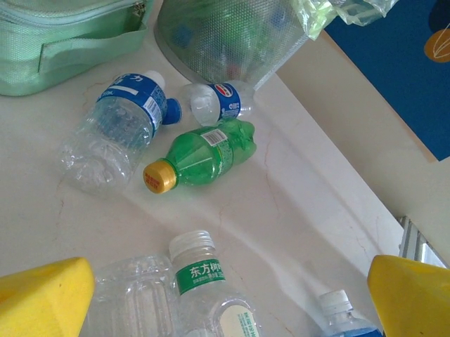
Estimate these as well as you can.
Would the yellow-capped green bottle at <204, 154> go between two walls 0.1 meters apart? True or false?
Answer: True.
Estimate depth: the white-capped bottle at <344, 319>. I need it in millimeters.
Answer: Around 293 millimeters.
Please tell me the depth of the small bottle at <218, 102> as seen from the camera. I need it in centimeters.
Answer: The depth is 35.6 centimeters.
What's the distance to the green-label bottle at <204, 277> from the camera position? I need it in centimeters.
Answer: Looks like 22.3 centimeters.
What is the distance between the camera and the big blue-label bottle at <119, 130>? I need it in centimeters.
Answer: The camera is 23.2 centimeters from the big blue-label bottle at <119, 130>.
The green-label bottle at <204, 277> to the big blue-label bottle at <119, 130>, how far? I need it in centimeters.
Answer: About 14.1 centimeters apart.
